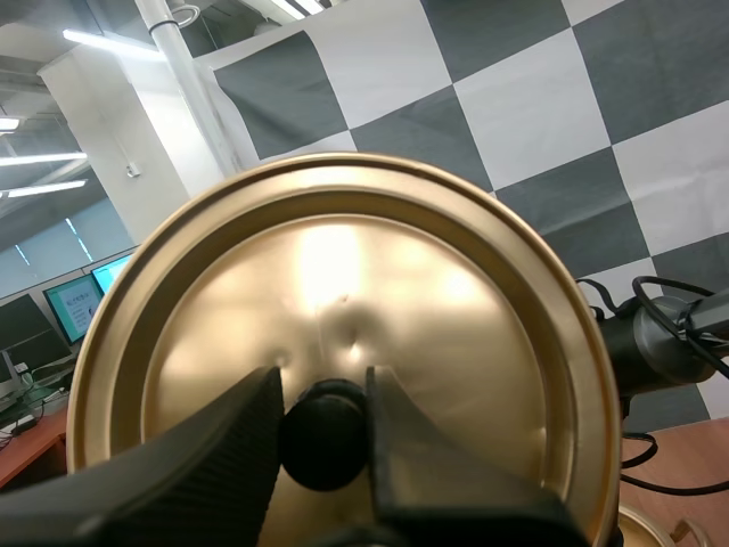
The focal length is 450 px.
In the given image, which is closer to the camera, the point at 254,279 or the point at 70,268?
the point at 254,279

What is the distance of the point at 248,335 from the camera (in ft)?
0.514

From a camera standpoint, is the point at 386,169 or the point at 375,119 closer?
the point at 386,169

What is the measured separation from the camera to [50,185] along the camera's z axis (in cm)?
469.7

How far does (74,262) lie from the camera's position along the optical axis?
4.937m

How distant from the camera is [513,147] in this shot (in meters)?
0.599

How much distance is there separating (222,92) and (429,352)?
25.41 inches

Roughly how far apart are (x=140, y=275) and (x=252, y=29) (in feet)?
15.123

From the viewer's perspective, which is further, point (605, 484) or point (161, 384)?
point (161, 384)

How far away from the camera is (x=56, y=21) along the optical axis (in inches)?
135.28

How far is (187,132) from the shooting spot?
4222mm

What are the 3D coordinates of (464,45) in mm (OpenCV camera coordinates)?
(122, -302, 585)

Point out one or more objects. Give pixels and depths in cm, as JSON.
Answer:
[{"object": "gold lid", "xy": [456, 341], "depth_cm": 15.2}]

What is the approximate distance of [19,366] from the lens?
258.1 cm

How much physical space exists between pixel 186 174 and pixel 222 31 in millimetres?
1372

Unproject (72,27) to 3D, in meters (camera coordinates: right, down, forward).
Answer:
(-2.399, -1.955, 3.507)

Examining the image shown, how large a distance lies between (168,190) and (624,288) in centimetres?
431.7

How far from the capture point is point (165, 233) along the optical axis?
0.155 metres
